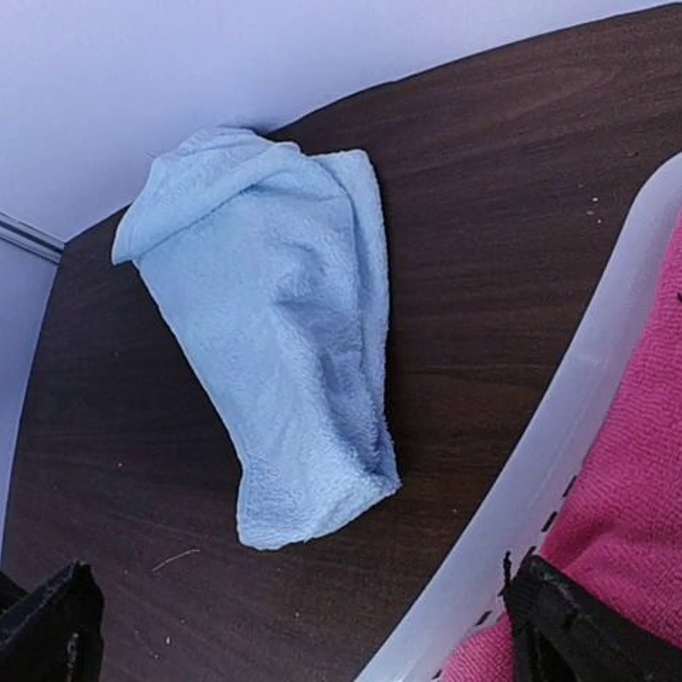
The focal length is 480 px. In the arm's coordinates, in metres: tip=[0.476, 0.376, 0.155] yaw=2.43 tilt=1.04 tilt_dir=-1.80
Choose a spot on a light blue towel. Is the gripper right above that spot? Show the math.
Light blue towel: pixel (255, 240)
Spot straight below the gripper: (492, 563)
Gap right in the picture ≈ -0.093 m
Gap up in the picture ≈ 0.183 m
Picture right, in the arm's axes = (cos(yaw), sin(yaw)) = (cos(2.43), sin(2.43)) = (-0.757, 0.653)
Picture up, in the arm's axes = (-sin(yaw), cos(yaw)) = (-0.653, -0.757)
Move = gap right × picture right + gap up × picture up = -0.093 × (-0.757, 0.653) + 0.183 × (-0.653, -0.757) = (-0.049, -0.199) m
New position = tip + move = (0.476, 0.376) + (-0.049, -0.199) = (0.427, 0.177) m
Length of the move = √((-0.049)² + (-0.199)²) = 0.205 m
Lined up (within 0.02 m)? 0.205 ≥ 0.02, so no
